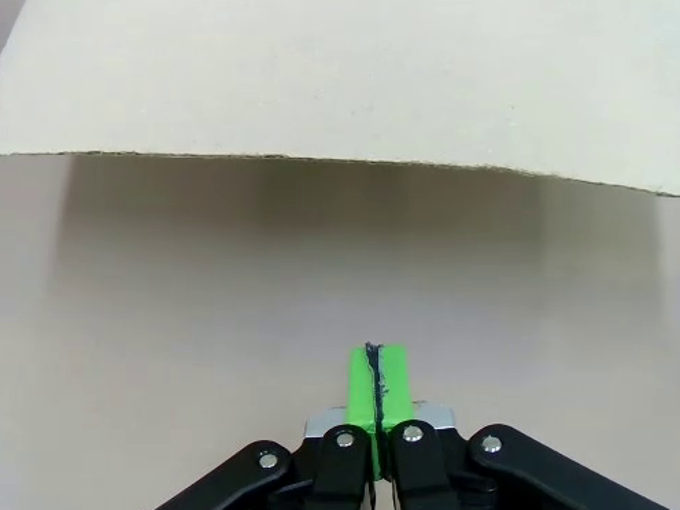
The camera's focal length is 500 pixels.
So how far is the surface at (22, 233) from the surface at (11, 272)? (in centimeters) My estimate is 2.5 centimeters.
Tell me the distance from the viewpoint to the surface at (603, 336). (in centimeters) The surface at (603, 336) sits about 24.6 centimeters away.
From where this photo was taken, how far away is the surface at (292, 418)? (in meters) It's about 0.241 meters away.
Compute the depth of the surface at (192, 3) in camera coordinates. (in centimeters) I'd estimate 16.7 centimeters.
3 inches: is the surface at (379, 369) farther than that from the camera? Yes
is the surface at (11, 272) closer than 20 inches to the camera Yes
